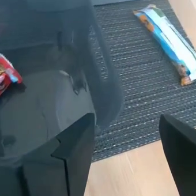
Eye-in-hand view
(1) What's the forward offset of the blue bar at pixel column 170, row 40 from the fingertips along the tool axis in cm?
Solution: Approximately 16 centimeters.
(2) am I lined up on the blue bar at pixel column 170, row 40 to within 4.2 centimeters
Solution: No.
